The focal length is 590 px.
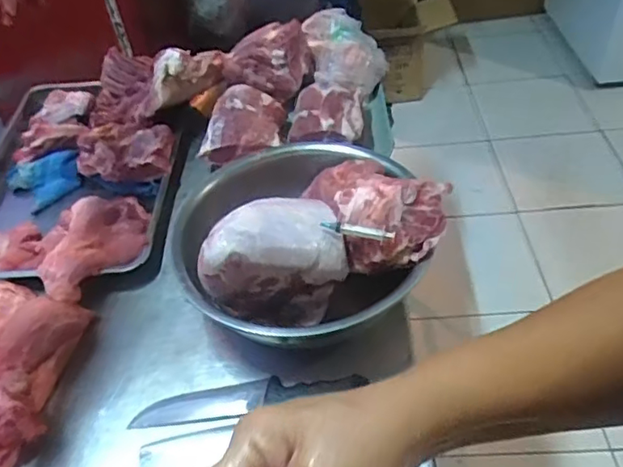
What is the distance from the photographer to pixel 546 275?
1.778 metres

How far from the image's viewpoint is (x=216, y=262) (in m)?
0.706

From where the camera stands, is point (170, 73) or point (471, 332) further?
point (471, 332)

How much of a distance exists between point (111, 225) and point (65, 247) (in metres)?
0.083

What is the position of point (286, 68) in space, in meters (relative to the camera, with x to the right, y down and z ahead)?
(-0.050, -0.328, 1.173)

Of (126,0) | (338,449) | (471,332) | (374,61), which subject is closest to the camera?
(338,449)

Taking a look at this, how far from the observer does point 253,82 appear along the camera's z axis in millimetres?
1174

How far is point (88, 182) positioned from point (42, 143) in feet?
0.409

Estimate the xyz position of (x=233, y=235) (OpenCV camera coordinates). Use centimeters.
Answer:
(-9.5, 0.2, 71.0)

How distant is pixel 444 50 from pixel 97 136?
6.074 ft

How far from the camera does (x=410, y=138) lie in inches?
85.58

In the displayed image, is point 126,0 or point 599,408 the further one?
point 126,0

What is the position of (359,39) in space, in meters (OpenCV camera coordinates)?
(0.103, -0.413, 1.262)

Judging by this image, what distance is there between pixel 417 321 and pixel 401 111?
956mm

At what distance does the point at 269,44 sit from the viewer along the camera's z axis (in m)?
1.158

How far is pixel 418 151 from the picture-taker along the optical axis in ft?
7.058

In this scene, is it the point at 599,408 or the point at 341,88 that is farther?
the point at 341,88

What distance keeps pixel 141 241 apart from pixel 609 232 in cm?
150.0

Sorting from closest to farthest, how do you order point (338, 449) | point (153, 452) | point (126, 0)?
point (338, 449) < point (153, 452) < point (126, 0)

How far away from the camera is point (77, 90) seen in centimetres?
128.1

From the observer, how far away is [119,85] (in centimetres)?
125.8

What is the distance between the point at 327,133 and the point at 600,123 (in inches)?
62.95

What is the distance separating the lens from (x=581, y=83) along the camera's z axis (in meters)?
2.380
